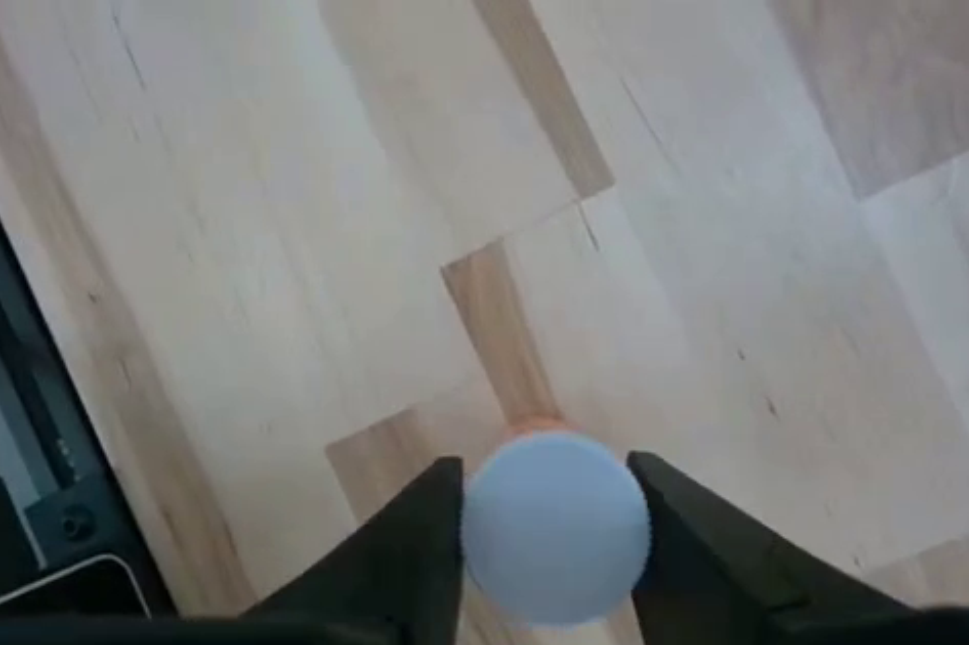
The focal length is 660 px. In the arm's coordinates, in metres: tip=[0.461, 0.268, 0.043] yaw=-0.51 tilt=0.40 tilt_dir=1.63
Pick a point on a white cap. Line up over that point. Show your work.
White cap: pixel (554, 527)
Going straight down, the gripper lands at: (534, 484)
Error right in the image: about 0.005 m
Error up in the image: about -0.002 m
Image right, in the arm's axes = (cos(yaw), sin(yaw)) = (cos(-0.51), sin(-0.51)) = (0.873, -0.488)
Image up, in the arm's axes = (-sin(yaw), cos(yaw)) = (0.488, 0.873)
Move = error right * image right + error up * image up = 0.005 * (0.873, -0.488) + (-0.002) * (0.488, 0.873) = (0.003, -0.004) m
New position = tip + move = (0.461, 0.268) + (0.003, -0.004) = (0.464, 0.264) m
Distance to move = sqrt(0.003^2 + (-0.004)^2) = 0.005 m
Lined up before the move (within 0.02 m)? 0.005 < 0.02, so yes
